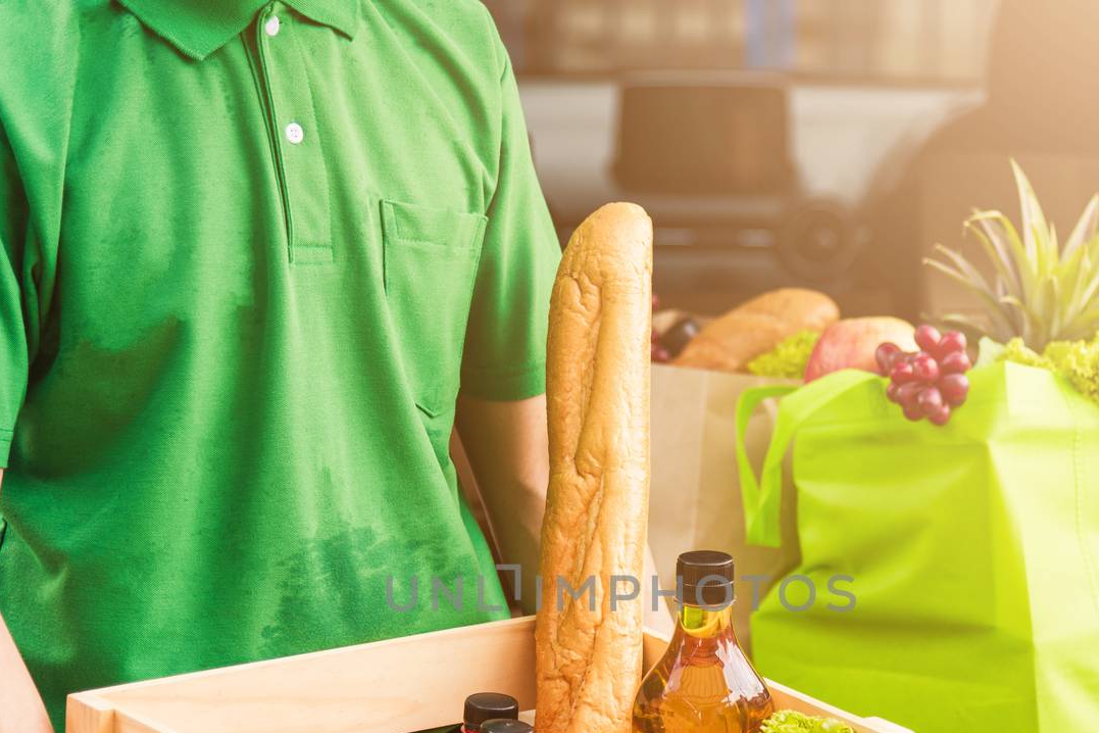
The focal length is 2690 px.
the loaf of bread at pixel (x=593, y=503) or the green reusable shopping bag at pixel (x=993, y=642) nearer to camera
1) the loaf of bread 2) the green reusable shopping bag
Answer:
1)
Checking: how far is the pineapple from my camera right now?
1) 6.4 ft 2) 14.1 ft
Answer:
1)
